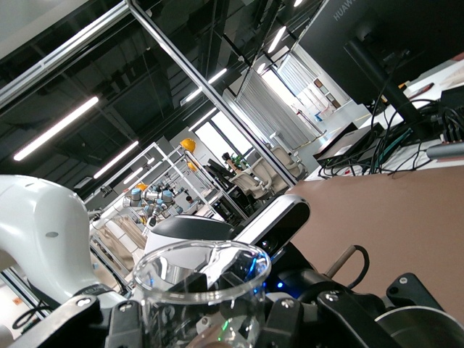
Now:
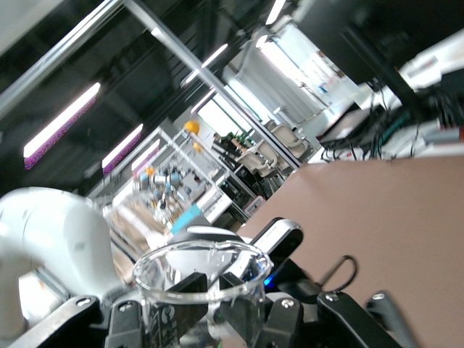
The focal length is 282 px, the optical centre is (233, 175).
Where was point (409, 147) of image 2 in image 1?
[411, 162]
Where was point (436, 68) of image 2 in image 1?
[434, 91]
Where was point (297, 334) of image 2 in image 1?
on the gripper
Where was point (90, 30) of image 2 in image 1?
[94, 37]
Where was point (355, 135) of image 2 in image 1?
[354, 152]
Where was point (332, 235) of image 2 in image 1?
[331, 249]
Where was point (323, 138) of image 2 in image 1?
[321, 156]
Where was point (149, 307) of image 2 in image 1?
on the gripper
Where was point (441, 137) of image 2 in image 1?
[445, 150]
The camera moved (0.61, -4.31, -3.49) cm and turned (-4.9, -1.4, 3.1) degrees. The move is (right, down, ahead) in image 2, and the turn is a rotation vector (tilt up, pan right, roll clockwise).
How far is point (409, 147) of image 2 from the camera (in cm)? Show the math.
Same point in image 1: (411, 162)
Lens distortion: small
With the camera's turn undone = (411, 162) rotated by (4.9, 1.4, -3.1) degrees = (421, 127)
Disparity in y = 127 - 147 = -20 px
Pixels from centre = 127 - 175 = -48 px
Depth = (focal length · move down - pixels from centre · move ahead) / disparity = (282 · (-4.31) - (-48) · (-3.49)) / (-20) = (-1215.42 - 167.52) / (-20) = -1382.94 / (-20) = 69.1 cm
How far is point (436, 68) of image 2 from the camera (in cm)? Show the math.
Same point in image 1: (434, 91)
Lens distortion: small
With the camera's turn undone = (434, 91) rotated by (4.9, 1.4, -3.1) degrees = (445, 51)
Disparity in y = 51 - 68 = -17 px
Pixels from centre = 51 - 175 = -124 px
Depth = (focal length · move down - pixels from centre · move ahead) / disparity = (282 · (-4.31) - (-124) · (-3.49)) / (-17) = (-1215.42 - 432.76) / (-17) = -1648.18 / (-17) = 97.0 cm
